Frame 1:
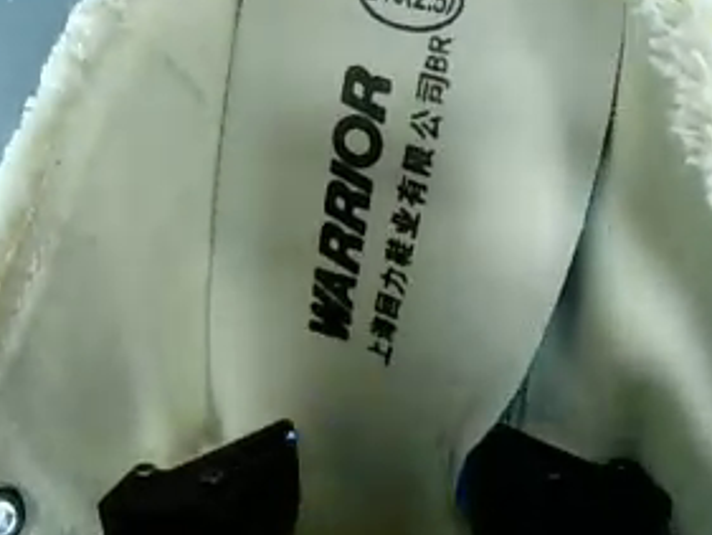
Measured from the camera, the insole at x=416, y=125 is 3.2 inches away.
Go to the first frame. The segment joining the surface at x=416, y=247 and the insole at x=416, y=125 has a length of 0.8 inches.
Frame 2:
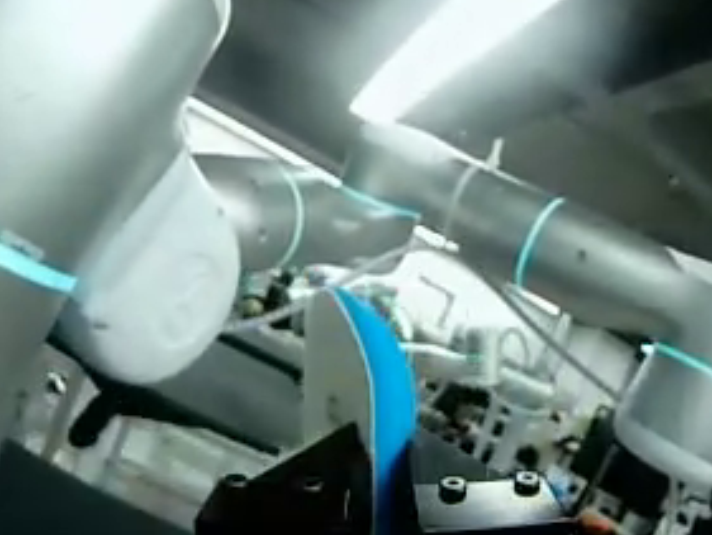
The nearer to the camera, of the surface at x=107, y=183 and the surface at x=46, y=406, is the surface at x=107, y=183.
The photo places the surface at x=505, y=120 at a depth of 134.3 inches.
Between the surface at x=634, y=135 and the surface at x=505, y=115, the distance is 36.0 inches.
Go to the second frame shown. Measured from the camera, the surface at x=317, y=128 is 173.8 inches away.
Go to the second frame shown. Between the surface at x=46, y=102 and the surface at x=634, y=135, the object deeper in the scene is the surface at x=634, y=135.
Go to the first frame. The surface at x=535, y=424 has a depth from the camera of 3.7 inches.
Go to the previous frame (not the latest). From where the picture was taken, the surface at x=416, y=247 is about 3.4 inches away.
